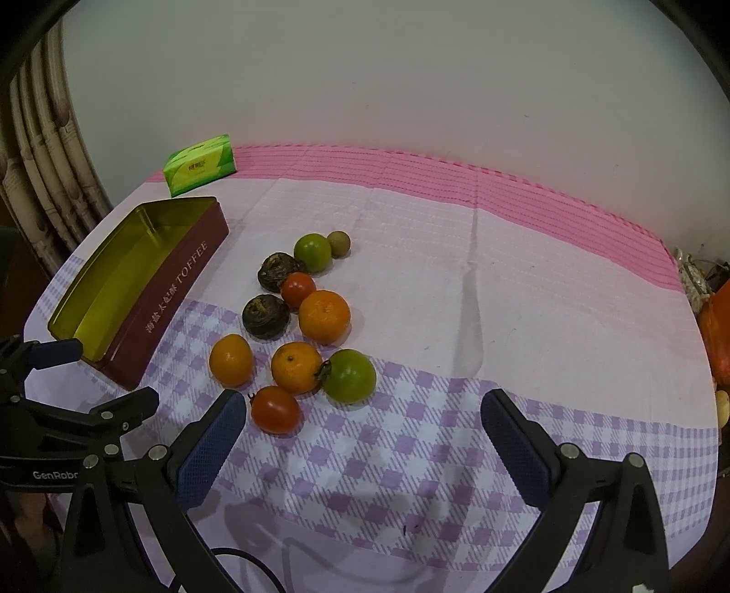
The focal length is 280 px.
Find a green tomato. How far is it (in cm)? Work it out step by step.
Location: (349, 376)
Edge pixels: (330, 357), (367, 398)
Span in pixels = √((367 - 330)² + (398 - 357)²) = 55 px
Real span ≈ 3.7 cm
Depth = focal length · real span / span in pixels = 280 · 3.7 / 55 = 18.8 cm
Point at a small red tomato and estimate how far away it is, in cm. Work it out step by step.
Location: (298, 288)
Edge pixels: (284, 301), (309, 275)
Span in pixels = √((309 - 284)² + (301 - 275)²) = 36 px
Real span ≈ 2.9 cm
Depth = focal length · real span / span in pixels = 280 · 2.9 / 36 = 22.6 cm
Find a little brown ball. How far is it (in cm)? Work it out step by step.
Location: (339, 244)
Edge pixels: (335, 231), (344, 257)
Span in pixels = √((344 - 335)² + (257 - 231)²) = 28 px
Real span ≈ 2.7 cm
Depth = focal length · real span / span in pixels = 280 · 2.7 / 28 = 27.0 cm
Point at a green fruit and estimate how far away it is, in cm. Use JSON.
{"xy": [312, 252], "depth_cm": 25.0}
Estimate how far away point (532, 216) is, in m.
0.339
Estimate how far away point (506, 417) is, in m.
0.082
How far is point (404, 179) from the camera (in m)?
0.383
